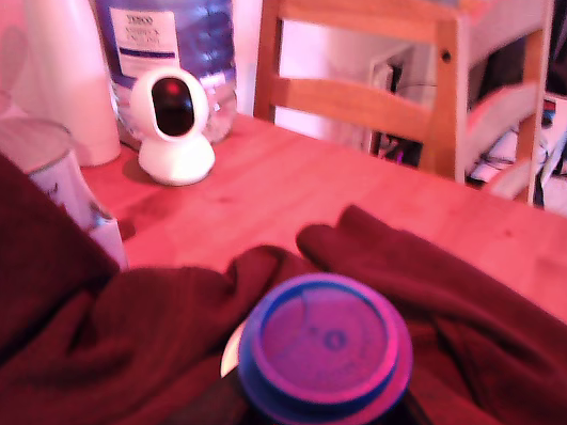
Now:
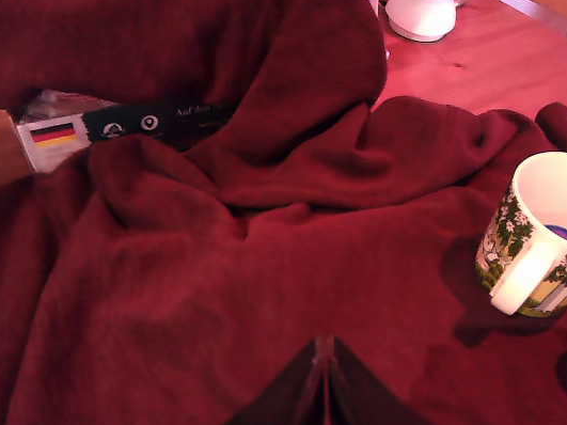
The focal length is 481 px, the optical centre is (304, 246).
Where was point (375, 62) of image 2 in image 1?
[71, 249]
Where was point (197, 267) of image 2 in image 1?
out of view
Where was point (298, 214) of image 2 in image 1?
out of view
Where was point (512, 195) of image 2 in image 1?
hidden
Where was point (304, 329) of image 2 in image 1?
out of view
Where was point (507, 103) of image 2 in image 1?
[275, 229]
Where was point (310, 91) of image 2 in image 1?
out of view
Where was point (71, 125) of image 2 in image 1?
out of view
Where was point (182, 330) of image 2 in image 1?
out of view
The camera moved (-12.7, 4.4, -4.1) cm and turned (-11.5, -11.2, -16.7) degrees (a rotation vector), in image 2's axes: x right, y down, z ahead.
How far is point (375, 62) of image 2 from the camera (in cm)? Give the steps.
In image 1: (71, 249)
Lens distortion: small
Corrected for the turn = (71, 249) rotated by (11.5, 11.2, 16.7) degrees = (194, 104)
Shift in x = 194 - 375 = -181 px
Pixels from centre = 194 - 304 = -110 px
Depth = (focal length · move right - pixels from centre · move ahead) / shift = (481 · (-12.7) - (-110) · (-4.1)) / (-181) = (-6108.7 - 451) / (-181) = -6559.7 / (-181) = 36.2 cm
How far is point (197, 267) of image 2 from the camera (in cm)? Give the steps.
In image 1: out of view, so can't triangulate
Depth by eye ≈ 31.5 cm
